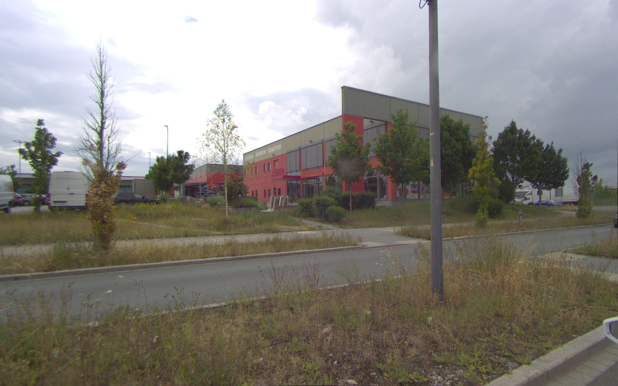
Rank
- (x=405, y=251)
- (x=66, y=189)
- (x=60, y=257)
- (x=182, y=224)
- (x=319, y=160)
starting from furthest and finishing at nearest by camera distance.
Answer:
(x=319, y=160) > (x=66, y=189) > (x=182, y=224) > (x=405, y=251) > (x=60, y=257)

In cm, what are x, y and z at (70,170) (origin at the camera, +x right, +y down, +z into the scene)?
(-1424, -140, 1874)

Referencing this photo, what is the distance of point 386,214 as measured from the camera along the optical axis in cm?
2334

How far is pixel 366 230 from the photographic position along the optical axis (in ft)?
52.2

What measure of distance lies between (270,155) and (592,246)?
54.0 m

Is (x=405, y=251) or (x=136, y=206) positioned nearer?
(x=405, y=251)

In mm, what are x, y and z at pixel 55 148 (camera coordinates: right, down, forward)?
(-13633, -2402, 16864)

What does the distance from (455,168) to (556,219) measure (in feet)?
24.2

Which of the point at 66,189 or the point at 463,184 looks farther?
the point at 463,184

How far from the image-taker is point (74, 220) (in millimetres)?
15244

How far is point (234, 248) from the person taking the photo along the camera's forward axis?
9247 millimetres

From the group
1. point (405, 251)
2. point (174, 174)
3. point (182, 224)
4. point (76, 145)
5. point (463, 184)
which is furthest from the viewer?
point (463, 184)

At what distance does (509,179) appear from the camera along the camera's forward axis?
34.8 m

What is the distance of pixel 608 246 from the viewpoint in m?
8.65

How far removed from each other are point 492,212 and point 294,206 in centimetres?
1789

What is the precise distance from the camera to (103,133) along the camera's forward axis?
8.42 meters

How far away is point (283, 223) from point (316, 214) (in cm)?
354

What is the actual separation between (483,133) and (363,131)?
66.3 ft

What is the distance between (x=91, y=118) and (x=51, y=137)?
11.9 metres

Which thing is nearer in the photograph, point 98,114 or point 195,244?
point 98,114

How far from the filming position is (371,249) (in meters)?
10.2

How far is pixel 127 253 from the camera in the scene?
26.4ft

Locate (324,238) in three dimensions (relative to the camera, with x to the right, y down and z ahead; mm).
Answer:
(520, 1593, 12204)
